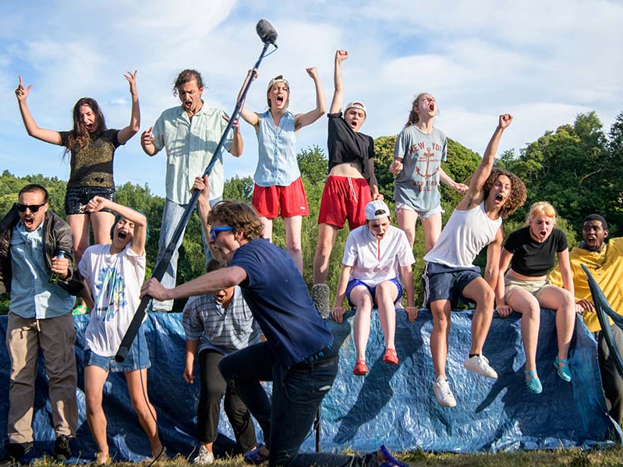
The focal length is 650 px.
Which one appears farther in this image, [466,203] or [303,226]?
[303,226]

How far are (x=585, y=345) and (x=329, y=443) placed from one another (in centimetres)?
205

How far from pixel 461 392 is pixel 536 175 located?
27933 mm

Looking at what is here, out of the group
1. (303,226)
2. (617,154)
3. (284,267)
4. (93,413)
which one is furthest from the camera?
(617,154)

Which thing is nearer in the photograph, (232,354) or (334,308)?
(232,354)

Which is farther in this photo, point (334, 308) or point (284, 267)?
point (334, 308)

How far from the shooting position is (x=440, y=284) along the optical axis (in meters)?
4.76

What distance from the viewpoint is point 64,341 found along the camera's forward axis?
4.61m

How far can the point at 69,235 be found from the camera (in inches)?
182

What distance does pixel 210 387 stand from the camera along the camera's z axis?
427 centimetres

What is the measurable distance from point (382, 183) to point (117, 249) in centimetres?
2611

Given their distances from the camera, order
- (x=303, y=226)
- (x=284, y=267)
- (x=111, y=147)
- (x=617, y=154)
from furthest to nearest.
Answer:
(x=617, y=154) > (x=303, y=226) > (x=111, y=147) > (x=284, y=267)

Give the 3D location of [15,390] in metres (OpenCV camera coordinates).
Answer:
(-2.05, 1.09, 4.53)

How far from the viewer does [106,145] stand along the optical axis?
547cm

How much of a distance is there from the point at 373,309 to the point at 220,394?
4.52 ft

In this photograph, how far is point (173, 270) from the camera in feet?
17.8

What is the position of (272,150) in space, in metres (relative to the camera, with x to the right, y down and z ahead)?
(-0.34, -0.73, 5.75)

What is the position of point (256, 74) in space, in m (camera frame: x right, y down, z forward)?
(-0.38, -1.10, 4.49)

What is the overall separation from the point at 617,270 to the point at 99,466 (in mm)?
4233

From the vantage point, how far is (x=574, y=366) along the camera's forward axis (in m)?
4.86

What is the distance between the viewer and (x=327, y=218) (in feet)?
19.1

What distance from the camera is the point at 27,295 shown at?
4587 millimetres

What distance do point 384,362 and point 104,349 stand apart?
2.02m
